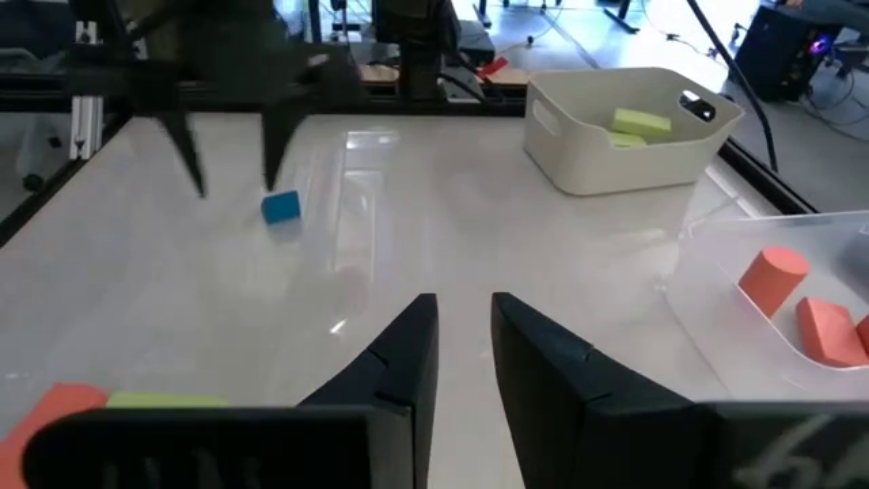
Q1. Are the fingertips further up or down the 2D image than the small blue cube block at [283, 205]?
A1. down

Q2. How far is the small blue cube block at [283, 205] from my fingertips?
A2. 0.319 m

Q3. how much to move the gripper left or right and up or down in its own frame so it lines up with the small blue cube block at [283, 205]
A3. left: 0.142 m and down: 0.053 m

